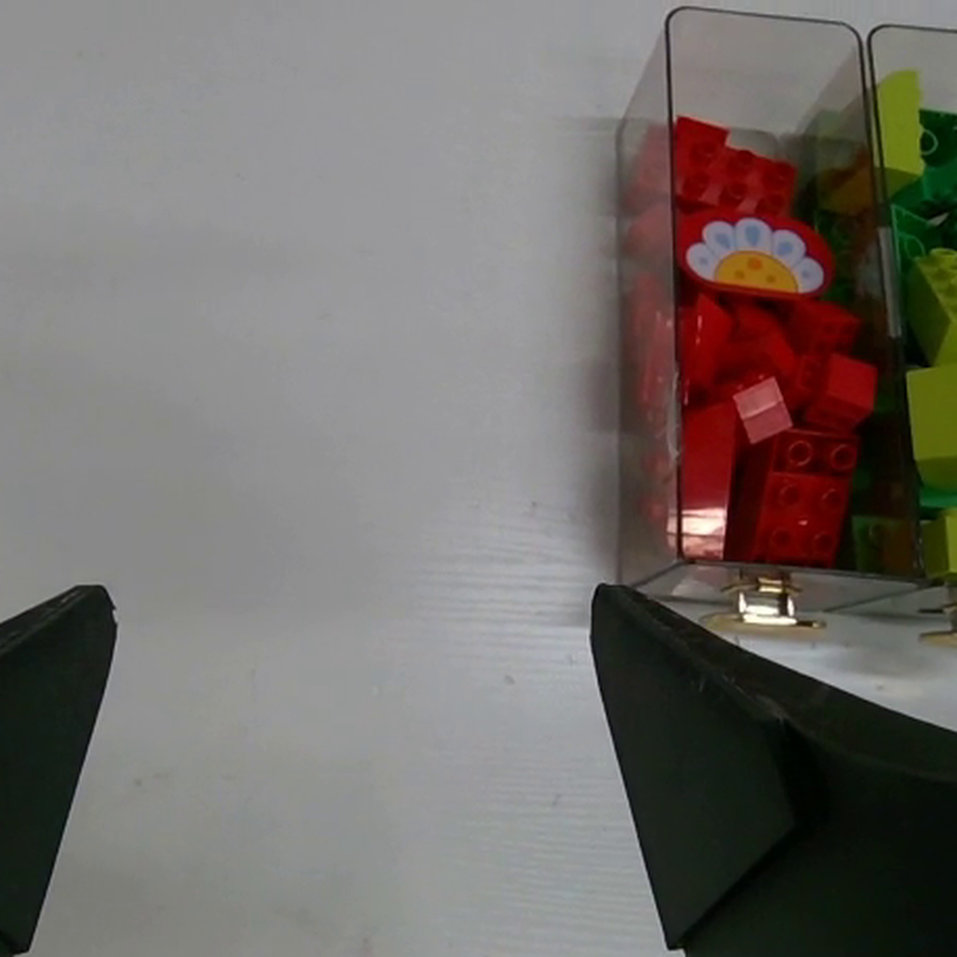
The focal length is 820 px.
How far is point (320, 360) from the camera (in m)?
0.336
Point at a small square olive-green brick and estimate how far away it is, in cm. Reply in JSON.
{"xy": [941, 391], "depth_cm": 26.9}
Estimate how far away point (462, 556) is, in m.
0.317
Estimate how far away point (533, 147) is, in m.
0.369
